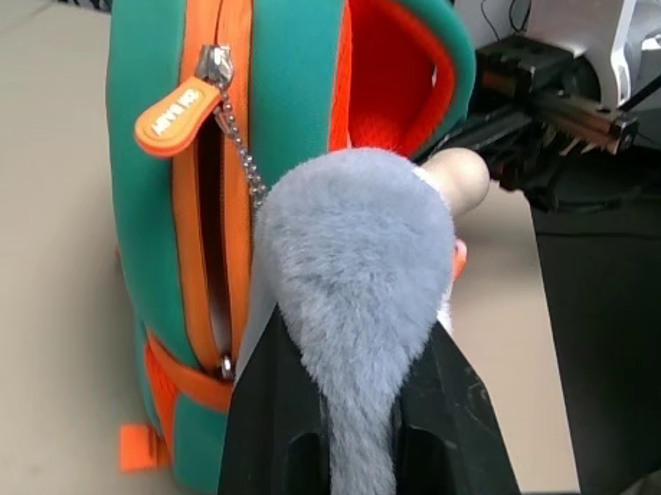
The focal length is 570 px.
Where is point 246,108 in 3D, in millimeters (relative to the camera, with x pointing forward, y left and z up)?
(177, 26, 43)

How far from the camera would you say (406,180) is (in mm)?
105

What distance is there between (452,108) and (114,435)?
0.23 meters

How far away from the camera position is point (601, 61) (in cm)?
28.0

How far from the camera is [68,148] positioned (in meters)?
0.49

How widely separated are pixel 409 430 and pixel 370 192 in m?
0.04

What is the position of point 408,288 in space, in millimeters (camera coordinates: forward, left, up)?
(96, -13, -7)

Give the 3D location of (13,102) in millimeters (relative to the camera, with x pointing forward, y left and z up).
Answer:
(537, 302, 138)

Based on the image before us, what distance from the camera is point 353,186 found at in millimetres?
103

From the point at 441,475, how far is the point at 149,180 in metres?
0.14

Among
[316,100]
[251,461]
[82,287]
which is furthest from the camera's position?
[82,287]

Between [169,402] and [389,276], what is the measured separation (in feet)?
0.56

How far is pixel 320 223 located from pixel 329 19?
10.1 centimetres

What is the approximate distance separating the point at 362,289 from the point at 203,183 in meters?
0.10

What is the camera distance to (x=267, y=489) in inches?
2.78

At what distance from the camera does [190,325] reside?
20.6 centimetres

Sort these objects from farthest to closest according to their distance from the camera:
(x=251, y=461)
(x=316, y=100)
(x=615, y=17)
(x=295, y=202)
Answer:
(x=615, y=17) > (x=316, y=100) > (x=295, y=202) > (x=251, y=461)

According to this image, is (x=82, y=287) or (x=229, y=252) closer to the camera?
(x=229, y=252)

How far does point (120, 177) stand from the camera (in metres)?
0.18

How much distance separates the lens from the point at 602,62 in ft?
0.92

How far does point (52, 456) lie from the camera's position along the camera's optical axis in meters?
0.28

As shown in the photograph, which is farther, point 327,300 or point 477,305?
point 477,305

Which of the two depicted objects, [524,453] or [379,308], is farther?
[524,453]
